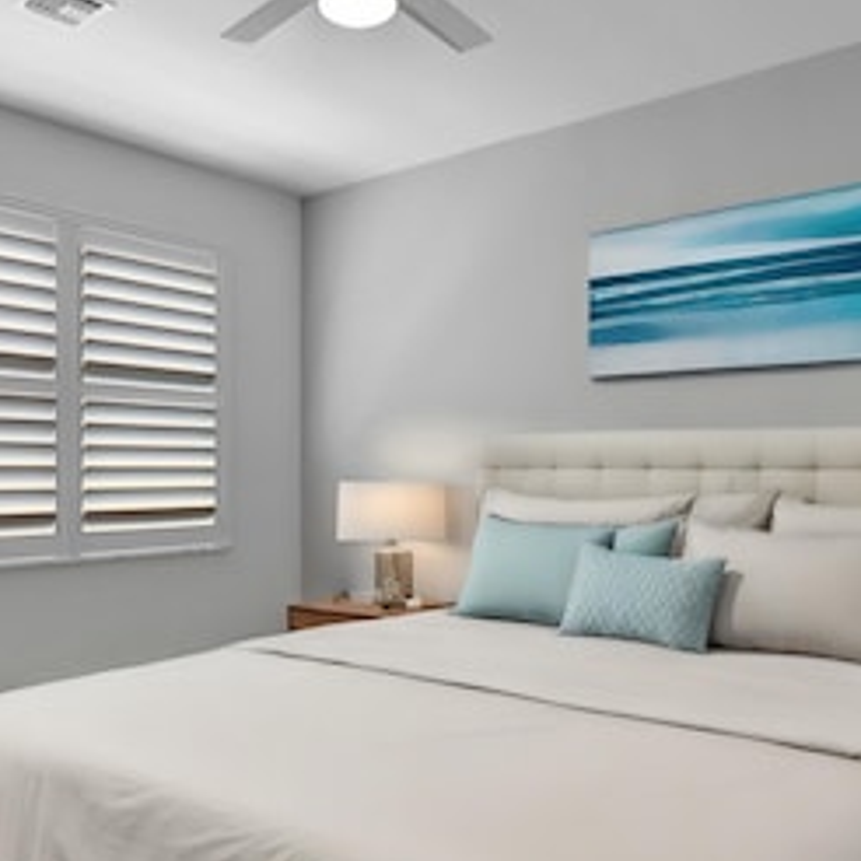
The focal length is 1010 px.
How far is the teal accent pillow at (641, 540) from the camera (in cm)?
326.0
